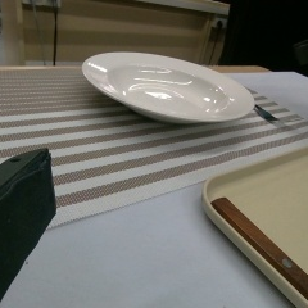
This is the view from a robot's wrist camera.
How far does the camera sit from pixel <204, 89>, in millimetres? 395mm.
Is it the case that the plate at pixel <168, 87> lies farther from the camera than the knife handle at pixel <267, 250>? Yes.
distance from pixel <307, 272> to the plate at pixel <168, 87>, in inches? 11.5in.
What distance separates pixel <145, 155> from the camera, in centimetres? 25.8cm.
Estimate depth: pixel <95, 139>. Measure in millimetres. 266mm.
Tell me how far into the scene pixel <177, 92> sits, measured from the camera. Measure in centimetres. 39.3cm.
